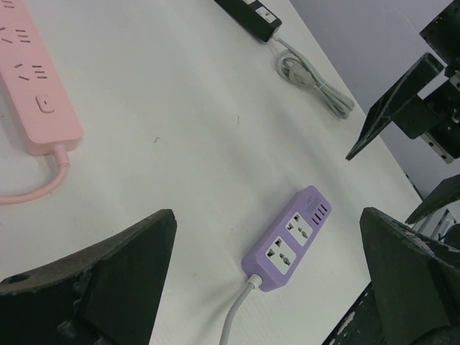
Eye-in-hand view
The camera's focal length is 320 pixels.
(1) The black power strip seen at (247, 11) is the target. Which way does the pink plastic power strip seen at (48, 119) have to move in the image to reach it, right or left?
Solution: right
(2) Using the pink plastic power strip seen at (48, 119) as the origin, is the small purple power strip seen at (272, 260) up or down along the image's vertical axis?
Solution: down
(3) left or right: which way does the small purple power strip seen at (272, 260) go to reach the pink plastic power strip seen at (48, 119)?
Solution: left
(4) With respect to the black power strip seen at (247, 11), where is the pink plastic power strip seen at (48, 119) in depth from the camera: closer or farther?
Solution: closer
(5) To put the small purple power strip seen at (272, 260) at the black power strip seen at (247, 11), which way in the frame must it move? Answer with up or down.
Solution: up
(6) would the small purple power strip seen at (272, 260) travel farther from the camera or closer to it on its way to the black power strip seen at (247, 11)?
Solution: farther
